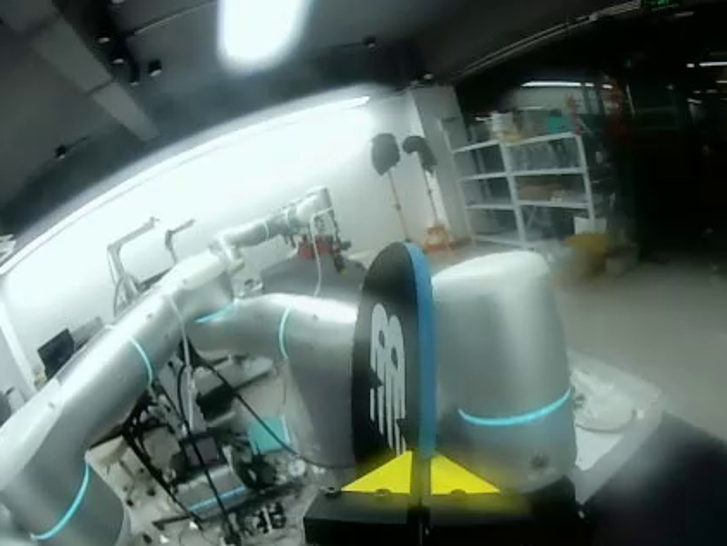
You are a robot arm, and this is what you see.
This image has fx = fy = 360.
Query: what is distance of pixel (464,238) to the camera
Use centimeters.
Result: 517.1
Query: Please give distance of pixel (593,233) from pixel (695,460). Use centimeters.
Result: 304.6
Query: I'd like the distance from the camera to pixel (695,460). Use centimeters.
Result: 40.9
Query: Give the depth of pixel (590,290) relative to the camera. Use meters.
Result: 2.818
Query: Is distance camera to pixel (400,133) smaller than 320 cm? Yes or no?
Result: No.
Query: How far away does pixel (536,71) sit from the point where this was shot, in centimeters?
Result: 372.4
